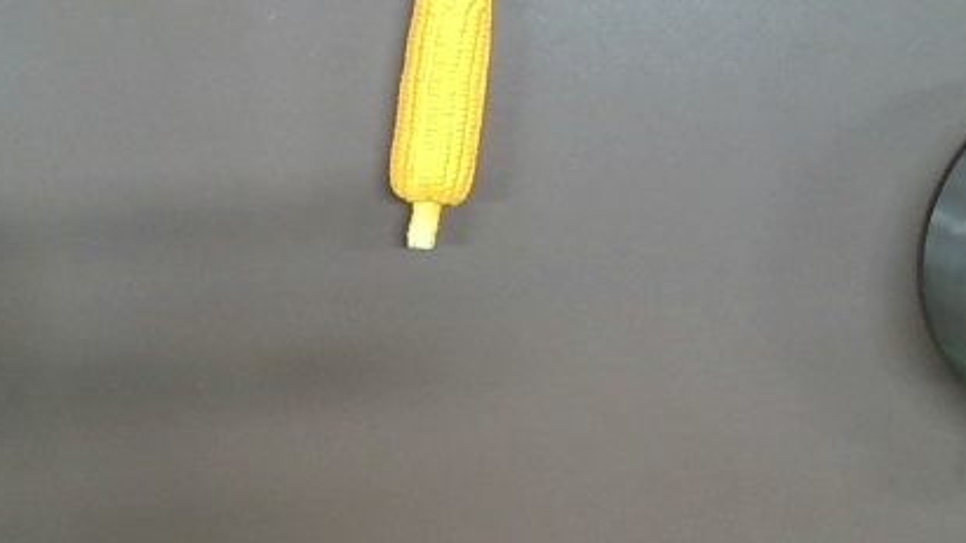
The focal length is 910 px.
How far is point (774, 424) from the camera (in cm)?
59.7
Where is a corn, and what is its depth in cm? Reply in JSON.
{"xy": [440, 111], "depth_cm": 51.7}
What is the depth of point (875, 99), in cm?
54.8
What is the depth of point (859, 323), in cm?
58.0
